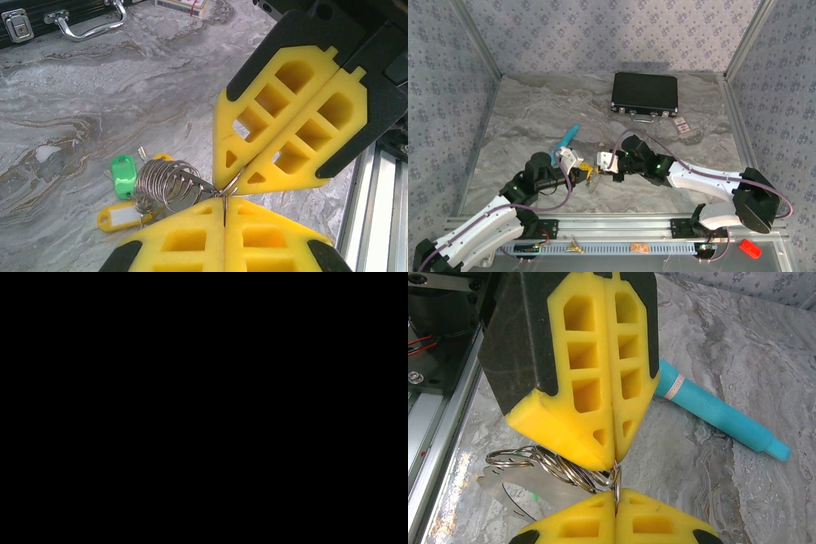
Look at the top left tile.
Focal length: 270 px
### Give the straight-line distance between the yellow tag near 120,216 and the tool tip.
6.9 in

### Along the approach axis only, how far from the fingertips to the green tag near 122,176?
5.1 in

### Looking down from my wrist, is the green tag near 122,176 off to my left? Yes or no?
Yes

